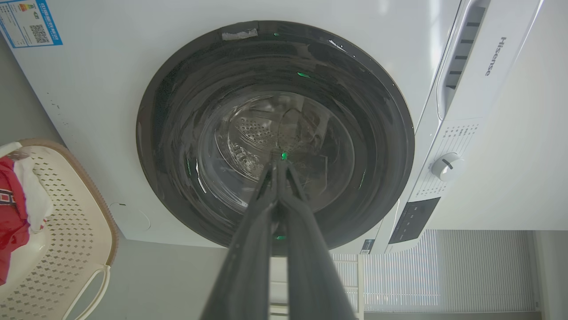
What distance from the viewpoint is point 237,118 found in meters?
0.417

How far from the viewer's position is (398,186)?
15.79 inches

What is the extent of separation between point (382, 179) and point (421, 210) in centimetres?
20.4

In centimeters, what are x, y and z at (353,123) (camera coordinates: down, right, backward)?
(-4.9, 11.8, -36.9)

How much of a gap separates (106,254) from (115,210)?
0.491ft

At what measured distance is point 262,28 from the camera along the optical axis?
289mm

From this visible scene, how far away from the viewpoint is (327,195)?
47.4 cm

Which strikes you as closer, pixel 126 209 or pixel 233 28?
pixel 233 28

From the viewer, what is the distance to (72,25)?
326 millimetres

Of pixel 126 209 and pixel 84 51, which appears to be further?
pixel 126 209

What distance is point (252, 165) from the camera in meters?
0.496

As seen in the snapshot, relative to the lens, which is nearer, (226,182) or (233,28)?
(233,28)

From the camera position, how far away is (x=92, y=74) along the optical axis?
367 millimetres

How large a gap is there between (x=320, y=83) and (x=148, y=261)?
0.825m

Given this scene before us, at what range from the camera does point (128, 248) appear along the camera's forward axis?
0.643 metres

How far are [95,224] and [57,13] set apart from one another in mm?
387

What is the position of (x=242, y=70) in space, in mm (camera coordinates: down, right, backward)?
(-122, -61, -325)

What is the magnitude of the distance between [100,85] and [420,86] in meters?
0.546

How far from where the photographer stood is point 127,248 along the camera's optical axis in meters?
0.641

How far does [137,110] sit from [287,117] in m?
0.278

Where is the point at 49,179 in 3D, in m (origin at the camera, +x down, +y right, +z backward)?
(0.048, -0.425, -0.371)
